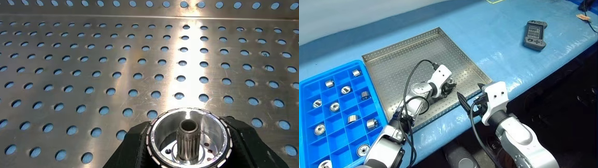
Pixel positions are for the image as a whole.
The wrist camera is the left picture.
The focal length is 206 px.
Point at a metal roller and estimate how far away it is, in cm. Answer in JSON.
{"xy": [188, 149], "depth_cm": 8.3}
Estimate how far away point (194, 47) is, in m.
0.17
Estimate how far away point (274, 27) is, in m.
0.19
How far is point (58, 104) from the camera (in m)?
0.14
